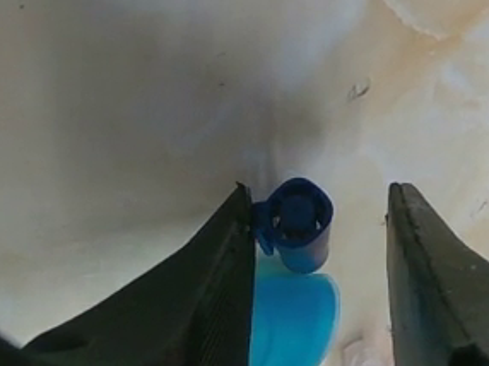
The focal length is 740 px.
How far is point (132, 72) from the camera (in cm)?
12.8
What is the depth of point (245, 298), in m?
0.119
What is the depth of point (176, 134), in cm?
13.8
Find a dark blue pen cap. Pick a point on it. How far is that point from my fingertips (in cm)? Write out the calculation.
Where the fingertips would meet: at (326, 202), depth: about 14.9 cm
Dark blue pen cap: at (296, 212), depth: about 15.1 cm
Ahead = object depth - fingertip depth = 15.1 - 14.9 = 0.2 cm
Right of the fingertips: about -0.6 cm
Down from the fingertips: about 0.3 cm
Distance = sqrt(ahead^2 + right^2 + down^2) = sqrt(0.2^2 + (-0.6)^2 + 0.3^2) = 0.7 cm
